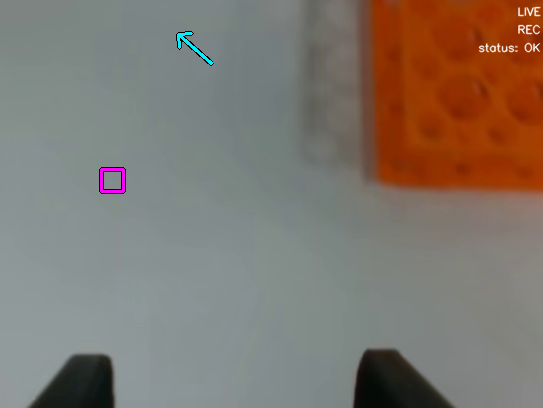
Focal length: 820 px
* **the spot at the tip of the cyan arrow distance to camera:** 18.9 in
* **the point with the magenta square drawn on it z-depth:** 17.1 in
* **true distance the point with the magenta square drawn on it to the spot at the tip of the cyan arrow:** 4.0 in
